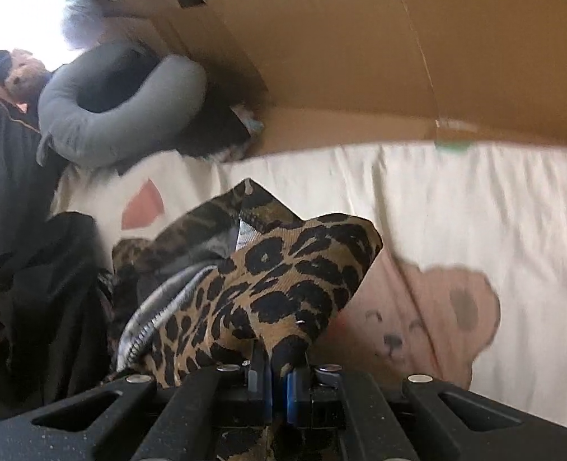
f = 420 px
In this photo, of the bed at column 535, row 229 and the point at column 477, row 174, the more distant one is the point at column 477, row 174.
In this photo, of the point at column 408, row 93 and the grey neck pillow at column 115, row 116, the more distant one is the grey neck pillow at column 115, row 116.
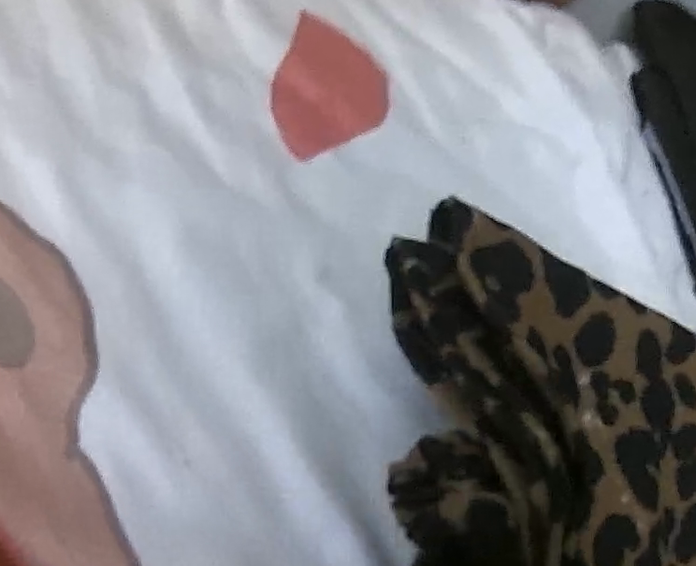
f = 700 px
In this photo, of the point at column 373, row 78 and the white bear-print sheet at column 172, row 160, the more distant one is the point at column 373, row 78.
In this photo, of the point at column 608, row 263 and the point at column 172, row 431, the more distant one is the point at column 608, row 263.
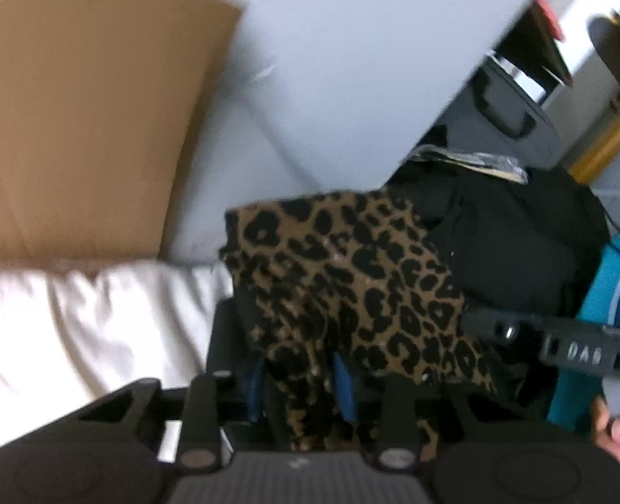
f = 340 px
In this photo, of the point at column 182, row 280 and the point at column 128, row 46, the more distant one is the point at column 182, row 280.
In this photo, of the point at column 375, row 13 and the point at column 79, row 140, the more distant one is the point at column 375, row 13.
